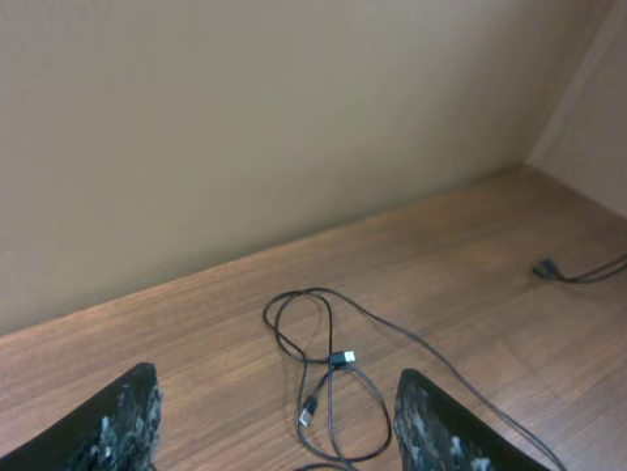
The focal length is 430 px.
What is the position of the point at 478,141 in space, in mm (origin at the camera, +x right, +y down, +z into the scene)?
(315, -179, 835)

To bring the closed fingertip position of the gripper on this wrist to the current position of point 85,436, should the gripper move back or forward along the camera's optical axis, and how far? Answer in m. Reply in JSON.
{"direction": "back", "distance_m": 0.035}

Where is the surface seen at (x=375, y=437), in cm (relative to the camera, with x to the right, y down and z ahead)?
(6.5, 21.4, 45.3)

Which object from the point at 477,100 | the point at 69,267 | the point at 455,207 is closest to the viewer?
the point at 69,267

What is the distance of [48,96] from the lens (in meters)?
0.367

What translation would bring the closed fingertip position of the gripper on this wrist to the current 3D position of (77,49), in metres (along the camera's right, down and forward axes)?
(-0.200, -0.199, 0.263)

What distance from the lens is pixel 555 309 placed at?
0.641 metres

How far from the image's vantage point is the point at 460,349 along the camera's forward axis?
0.558 metres

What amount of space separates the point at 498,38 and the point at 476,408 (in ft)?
1.793

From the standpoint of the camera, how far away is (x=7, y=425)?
0.401 m

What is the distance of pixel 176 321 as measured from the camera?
528 mm

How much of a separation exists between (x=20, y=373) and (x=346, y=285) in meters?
0.419

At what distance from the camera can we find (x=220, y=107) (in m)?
0.475

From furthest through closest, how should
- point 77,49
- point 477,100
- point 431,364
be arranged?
point 477,100 → point 431,364 → point 77,49

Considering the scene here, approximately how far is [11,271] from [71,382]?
0.142m

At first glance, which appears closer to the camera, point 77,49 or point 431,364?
point 77,49

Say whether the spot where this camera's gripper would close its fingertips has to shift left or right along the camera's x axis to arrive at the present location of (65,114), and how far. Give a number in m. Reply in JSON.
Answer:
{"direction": "left", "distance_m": 0.228}

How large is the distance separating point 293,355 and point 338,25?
394 millimetres

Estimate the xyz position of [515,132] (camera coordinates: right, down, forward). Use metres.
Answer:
(0.411, -0.210, 0.894)

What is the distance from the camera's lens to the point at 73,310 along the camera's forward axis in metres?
0.531

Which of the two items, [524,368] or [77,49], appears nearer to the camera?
[77,49]

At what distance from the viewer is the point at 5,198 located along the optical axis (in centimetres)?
39.9

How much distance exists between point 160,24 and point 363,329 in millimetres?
422

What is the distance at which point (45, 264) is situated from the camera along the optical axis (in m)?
0.468

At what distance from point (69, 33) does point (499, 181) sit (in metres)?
0.824

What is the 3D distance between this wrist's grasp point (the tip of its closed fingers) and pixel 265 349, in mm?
437
